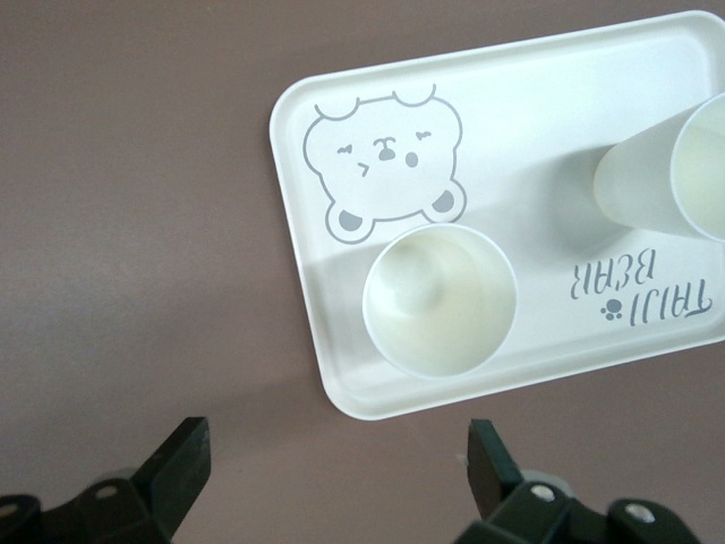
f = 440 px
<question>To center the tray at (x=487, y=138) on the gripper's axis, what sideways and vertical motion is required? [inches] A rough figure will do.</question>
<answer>4 in right and 6 in up</answer>
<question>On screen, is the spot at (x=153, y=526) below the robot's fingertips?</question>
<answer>yes</answer>
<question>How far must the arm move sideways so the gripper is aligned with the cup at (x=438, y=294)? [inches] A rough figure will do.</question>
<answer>2 in right</answer>
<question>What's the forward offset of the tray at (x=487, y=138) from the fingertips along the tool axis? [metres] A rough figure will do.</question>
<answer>0.14 m</answer>
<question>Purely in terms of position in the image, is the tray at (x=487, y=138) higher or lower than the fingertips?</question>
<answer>higher</answer>
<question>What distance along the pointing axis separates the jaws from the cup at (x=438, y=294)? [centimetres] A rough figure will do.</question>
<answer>14 cm</answer>
